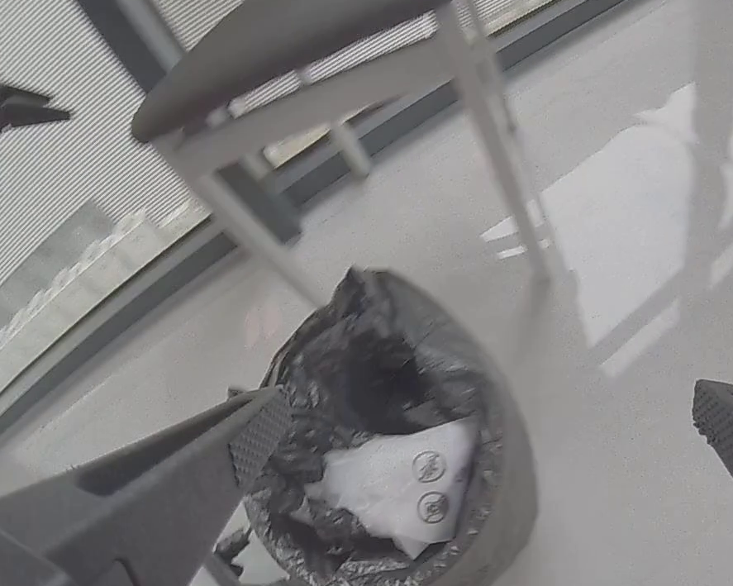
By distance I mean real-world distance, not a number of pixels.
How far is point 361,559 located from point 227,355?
596 millimetres

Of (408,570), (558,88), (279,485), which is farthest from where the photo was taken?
(558,88)

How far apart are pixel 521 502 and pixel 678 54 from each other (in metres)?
0.880

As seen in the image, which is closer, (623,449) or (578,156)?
(623,449)

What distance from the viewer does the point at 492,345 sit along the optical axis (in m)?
0.566

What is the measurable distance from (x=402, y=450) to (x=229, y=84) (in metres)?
0.312

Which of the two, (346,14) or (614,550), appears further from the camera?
(614,550)

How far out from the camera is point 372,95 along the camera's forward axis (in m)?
0.347

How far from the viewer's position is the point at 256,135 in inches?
15.75

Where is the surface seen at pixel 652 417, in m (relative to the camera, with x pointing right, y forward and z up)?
(0.301, 0.407, -0.155)

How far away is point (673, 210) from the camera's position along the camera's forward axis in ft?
1.630

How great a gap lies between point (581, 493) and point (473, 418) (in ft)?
0.812

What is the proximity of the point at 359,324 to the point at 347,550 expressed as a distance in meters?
0.175

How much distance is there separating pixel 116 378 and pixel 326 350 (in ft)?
2.664

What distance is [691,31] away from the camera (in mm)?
632

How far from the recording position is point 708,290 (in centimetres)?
42.3

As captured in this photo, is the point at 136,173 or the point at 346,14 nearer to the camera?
the point at 346,14

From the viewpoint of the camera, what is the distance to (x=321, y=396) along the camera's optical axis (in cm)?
39.1

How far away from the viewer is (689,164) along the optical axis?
0.512 meters

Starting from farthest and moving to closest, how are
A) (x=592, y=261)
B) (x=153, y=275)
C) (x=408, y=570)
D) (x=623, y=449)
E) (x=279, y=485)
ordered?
1. (x=153, y=275)
2. (x=592, y=261)
3. (x=623, y=449)
4. (x=279, y=485)
5. (x=408, y=570)

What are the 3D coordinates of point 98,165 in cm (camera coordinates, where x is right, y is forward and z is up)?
(-58.0, 84.7, 23.2)

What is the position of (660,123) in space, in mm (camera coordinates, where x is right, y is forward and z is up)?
(501, 576, 277)

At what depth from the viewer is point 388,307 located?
14.14 inches
